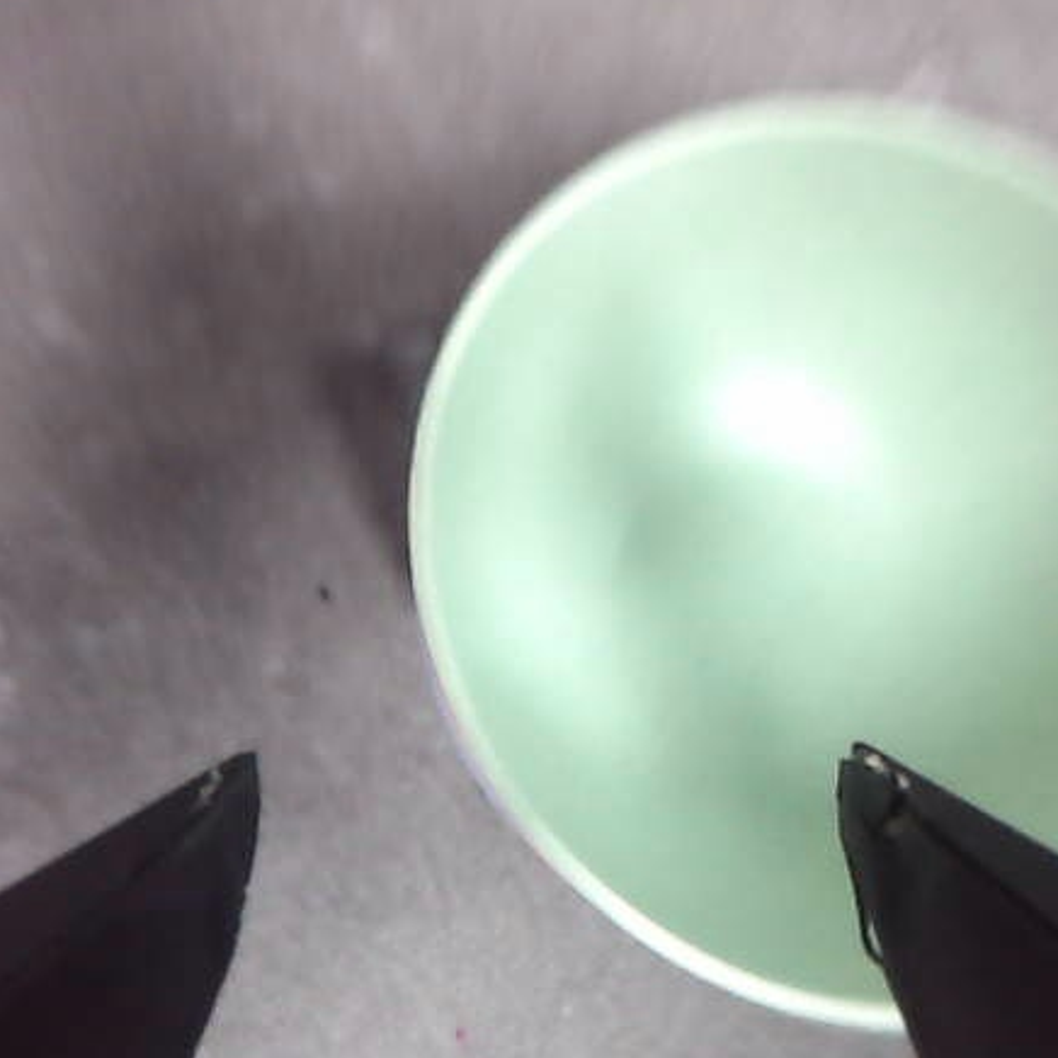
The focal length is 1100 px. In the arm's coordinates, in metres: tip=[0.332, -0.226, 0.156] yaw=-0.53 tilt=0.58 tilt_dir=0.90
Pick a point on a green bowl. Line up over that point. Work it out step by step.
Green bowl: pixel (838, 425)
Going straight down, the gripper lands at: (498, 794)
Error right in the image ≈ 0.082 m
Error up in the image ≈ 0.088 m
Image right, in the arm's axes = (cos(yaw), sin(yaw)) = (cos(-0.53), sin(-0.53)) = (0.863, -0.506)
Image up, in the arm's axes = (-sin(yaw), cos(yaw)) = (0.506, 0.863)
Move = error right · image right + error up · image up = 0.082 · (0.863, -0.506) + 0.088 · (0.506, 0.863) = (0.115, 0.034) m
Target = tip + move = (0.332, -0.226) + (0.115, 0.034) = (0.447, -0.192) m
Distance to move = √(0.115² + 0.034²) = 0.120 m
Lined up before the move (within 0.02 m)? 0.120 ≥ 0.02, so no
